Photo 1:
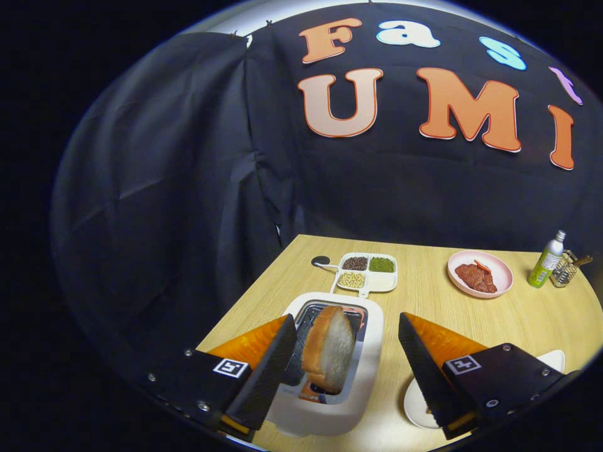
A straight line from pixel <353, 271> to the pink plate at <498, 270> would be 43.2 cm long.
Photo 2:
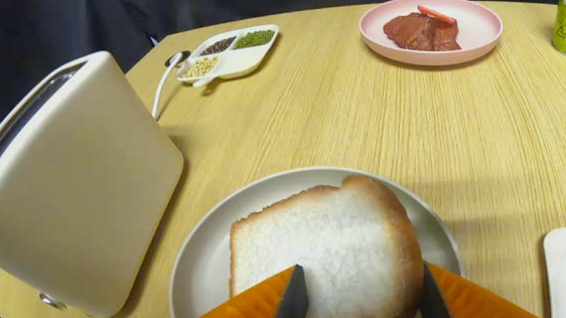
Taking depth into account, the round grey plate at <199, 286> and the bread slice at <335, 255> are 12.3 cm apart.
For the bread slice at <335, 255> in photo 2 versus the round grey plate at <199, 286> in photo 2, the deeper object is the round grey plate.
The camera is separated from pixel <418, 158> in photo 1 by 57.7 cm.
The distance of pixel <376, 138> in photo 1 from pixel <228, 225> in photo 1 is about 72.3 cm.
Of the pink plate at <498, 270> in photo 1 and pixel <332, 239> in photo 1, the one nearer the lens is the pink plate at <498, 270> in photo 1.
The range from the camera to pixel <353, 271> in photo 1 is 49.2 cm.
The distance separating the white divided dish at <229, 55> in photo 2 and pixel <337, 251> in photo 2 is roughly 42.7 cm.
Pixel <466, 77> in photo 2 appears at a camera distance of 32.3 cm.
